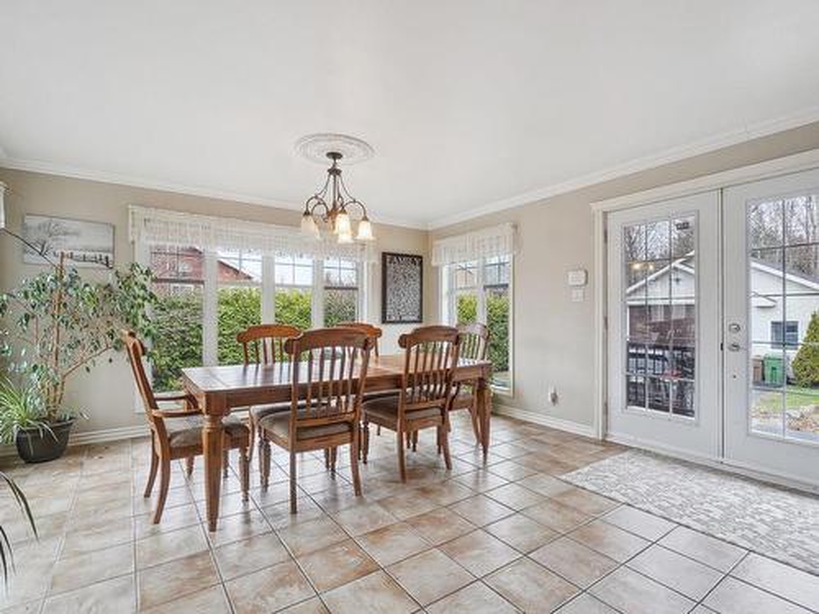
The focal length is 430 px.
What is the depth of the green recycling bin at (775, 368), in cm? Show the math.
Endpoints: (774, 354), (774, 387)
True size ≈ 21.5 cm
Size in pixels = 387 − 354 = 33 px
Distance = focal length × true size / size in pixels = 430 × 21.5 / 33 = 280.2 cm
